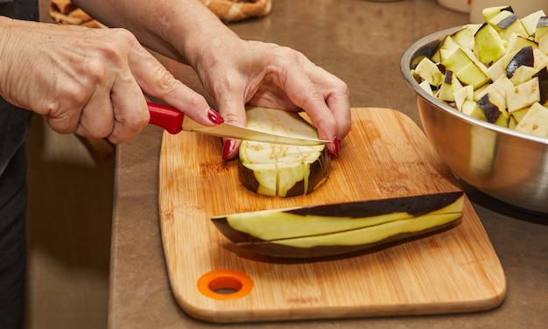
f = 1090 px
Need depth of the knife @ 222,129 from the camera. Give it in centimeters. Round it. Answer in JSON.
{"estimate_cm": 79}

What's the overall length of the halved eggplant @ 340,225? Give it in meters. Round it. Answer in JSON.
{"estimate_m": 0.15}

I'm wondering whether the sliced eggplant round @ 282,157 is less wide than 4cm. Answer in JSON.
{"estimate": false}

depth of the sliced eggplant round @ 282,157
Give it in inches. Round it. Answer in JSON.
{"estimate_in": 31}

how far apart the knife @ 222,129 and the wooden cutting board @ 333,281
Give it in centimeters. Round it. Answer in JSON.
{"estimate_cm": 16}

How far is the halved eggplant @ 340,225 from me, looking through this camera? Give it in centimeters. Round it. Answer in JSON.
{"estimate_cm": 70}

